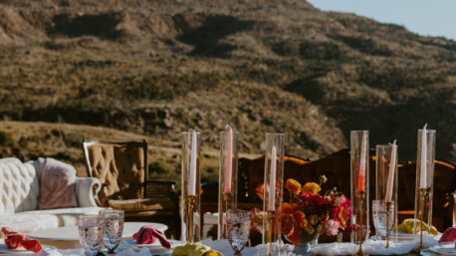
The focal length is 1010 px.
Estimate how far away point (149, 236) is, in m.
3.121
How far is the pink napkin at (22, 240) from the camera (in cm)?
297.1
